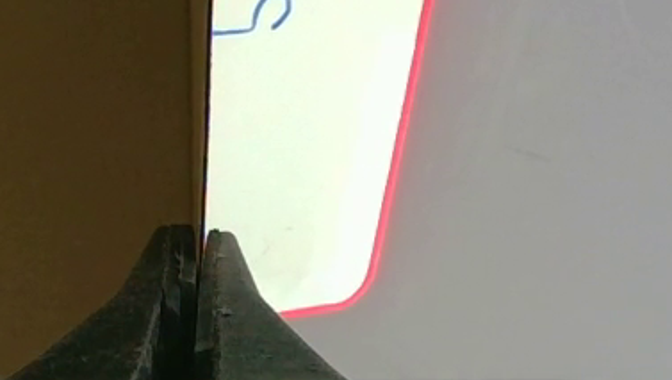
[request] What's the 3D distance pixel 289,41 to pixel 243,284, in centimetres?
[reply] 30.0 centimetres
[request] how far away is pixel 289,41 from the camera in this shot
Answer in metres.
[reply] 0.394 metres
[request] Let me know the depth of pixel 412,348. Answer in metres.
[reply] 0.519 metres
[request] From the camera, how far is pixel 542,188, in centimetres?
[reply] 46.5 centimetres
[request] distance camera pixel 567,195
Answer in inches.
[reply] 18.1 inches
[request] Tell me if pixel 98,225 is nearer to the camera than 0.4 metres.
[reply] yes
